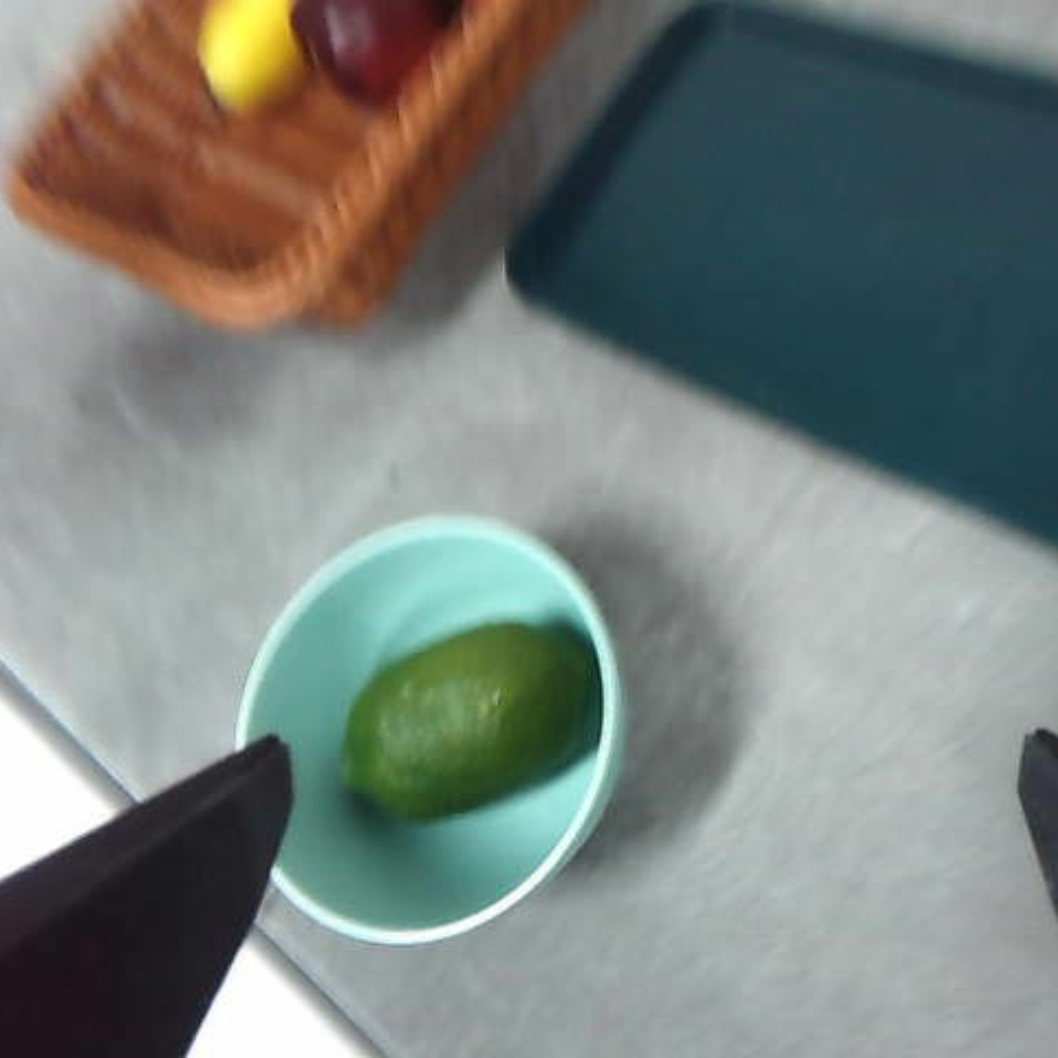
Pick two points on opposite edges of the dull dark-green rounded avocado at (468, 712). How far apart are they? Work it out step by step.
Actual span ≈ 5.1 cm
Edge pixels: (439, 639), (502, 798)
Span in pixels = √((502 - 439)² + (798 - 639)²) = 171 px
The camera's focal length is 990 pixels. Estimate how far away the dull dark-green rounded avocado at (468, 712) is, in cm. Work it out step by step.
Distance = focal length · actual span / span in pixels = 990 · 5.1 / 171 = 29.5 cm
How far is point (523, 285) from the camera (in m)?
0.392
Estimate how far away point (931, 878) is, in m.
0.283
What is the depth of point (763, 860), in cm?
29.8
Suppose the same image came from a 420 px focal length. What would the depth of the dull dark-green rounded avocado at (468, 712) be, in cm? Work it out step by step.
Distance = focal length · actual span / span in pixels = 420 · 5.1 / 171 = 12.5 cm
